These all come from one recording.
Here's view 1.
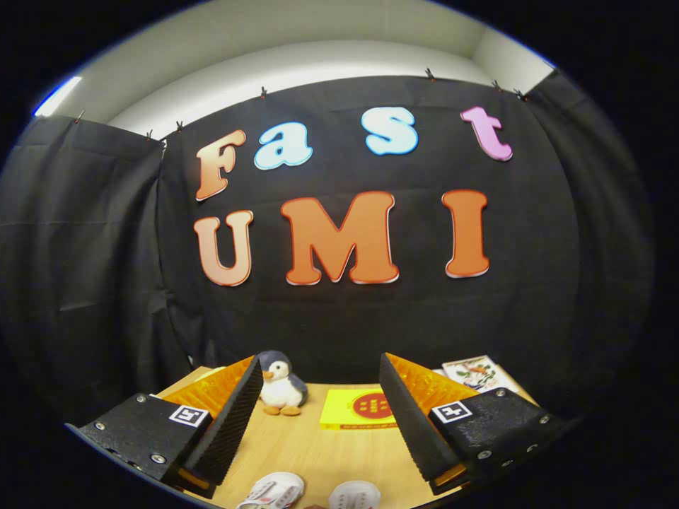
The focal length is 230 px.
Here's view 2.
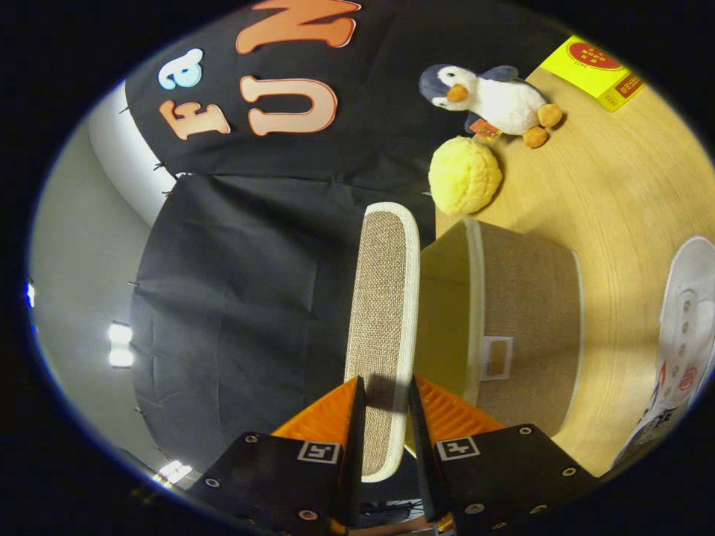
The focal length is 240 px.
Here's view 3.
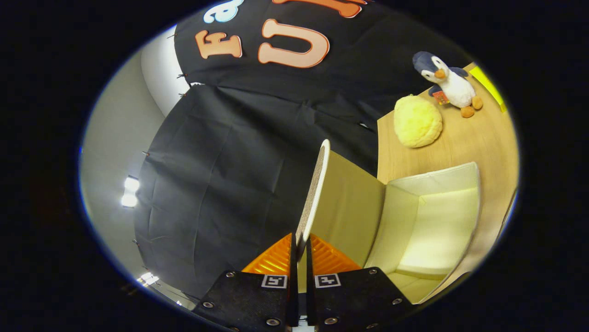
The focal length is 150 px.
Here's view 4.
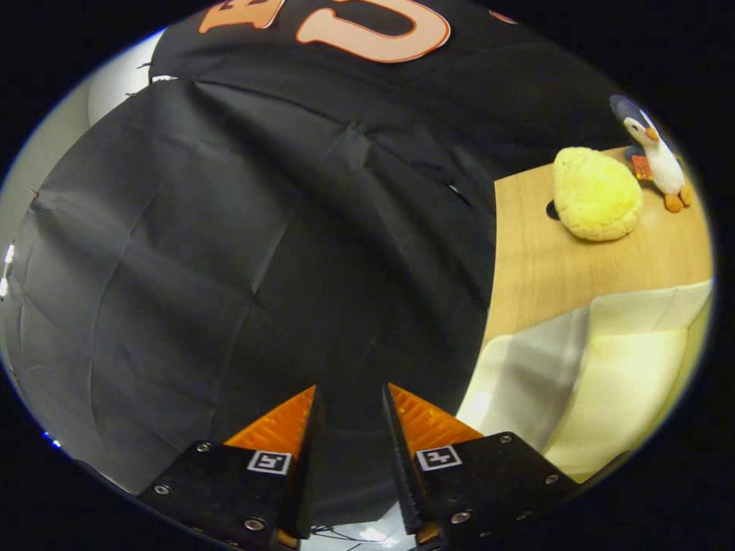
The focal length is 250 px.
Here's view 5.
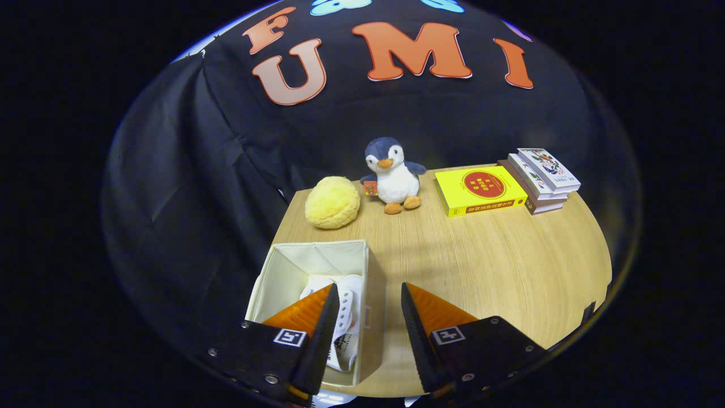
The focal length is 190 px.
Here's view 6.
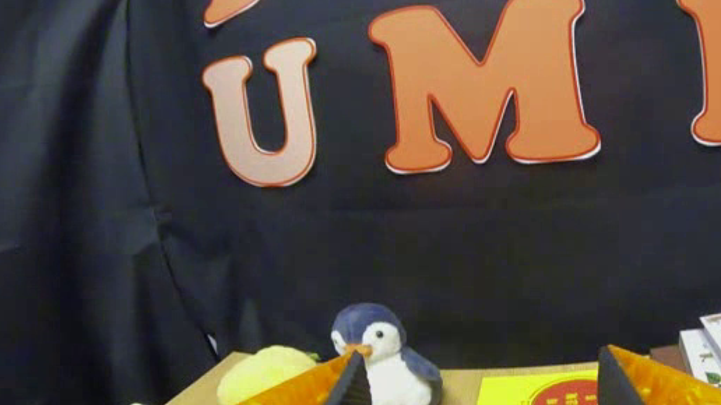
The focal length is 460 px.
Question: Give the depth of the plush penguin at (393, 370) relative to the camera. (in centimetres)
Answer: around 58.5 cm

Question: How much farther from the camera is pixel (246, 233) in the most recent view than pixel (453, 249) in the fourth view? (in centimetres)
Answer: 16.2 cm

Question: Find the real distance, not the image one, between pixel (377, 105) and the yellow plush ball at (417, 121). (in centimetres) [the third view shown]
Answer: around 53.6 cm

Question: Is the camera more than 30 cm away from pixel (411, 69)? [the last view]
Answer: yes

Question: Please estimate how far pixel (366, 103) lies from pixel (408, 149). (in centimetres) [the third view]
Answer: around 46.6 cm

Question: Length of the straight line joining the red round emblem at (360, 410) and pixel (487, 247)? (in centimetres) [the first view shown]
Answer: around 66.9 cm

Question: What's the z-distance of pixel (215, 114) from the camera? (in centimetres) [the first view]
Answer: around 89.5 cm

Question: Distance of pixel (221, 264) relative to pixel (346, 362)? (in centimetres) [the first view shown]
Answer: around 65.8 cm

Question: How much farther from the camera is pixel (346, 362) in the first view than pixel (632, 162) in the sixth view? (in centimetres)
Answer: 13.3 cm

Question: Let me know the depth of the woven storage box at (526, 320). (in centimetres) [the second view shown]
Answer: around 16.4 cm

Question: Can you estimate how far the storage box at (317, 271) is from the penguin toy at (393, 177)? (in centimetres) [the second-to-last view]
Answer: around 32.9 cm

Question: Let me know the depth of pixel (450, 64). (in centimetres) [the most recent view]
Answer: around 71.3 cm

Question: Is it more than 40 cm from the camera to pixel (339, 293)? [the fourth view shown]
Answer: yes

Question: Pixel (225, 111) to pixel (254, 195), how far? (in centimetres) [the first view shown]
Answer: around 66.4 cm

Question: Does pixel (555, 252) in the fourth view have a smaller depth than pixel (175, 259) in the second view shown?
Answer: yes

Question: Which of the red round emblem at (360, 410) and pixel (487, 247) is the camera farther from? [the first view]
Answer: pixel (487, 247)

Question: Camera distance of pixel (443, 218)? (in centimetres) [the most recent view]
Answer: around 78.3 cm

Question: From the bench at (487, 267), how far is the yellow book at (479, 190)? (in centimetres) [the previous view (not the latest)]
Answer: around 25.5 cm

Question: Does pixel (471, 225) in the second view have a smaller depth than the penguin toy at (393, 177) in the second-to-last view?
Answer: yes

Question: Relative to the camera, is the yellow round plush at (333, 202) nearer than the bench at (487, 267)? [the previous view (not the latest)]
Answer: no

